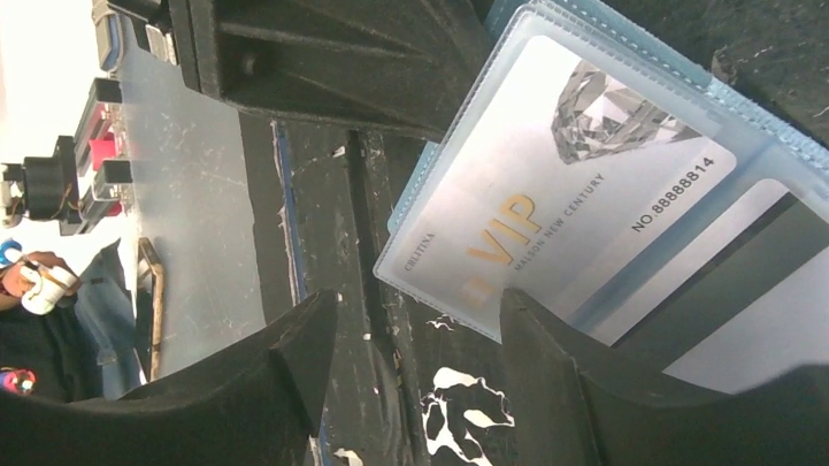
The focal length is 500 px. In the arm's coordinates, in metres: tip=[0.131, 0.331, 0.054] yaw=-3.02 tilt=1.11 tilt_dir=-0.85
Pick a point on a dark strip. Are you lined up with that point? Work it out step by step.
Dark strip: at (787, 238)
Spot straight below the gripper: (435, 296)
Error right in the picture ≈ 0.084 m
Error up in the picture ≈ 0.020 m
Picture right, in the arm's axes = (cos(yaw), sin(yaw)) = (cos(-3.02), sin(-3.02)) = (-0.993, -0.121)
Picture up, in the arm's axes = (-sin(yaw), cos(yaw)) = (0.121, -0.993)
Move = error right * picture right + error up * picture up = 0.084 * (-0.993, -0.121) + 0.020 * (0.121, -0.993) = (-0.081, -0.030) m
New position = tip + move = (0.131, 0.331) + (-0.081, -0.030) = (0.050, 0.301) m
Length of the move = sqrt((-0.081)^2 + (-0.030)^2) = 0.086 m
Lined up (within 0.02 m)? 0.086 >= 0.02, so no
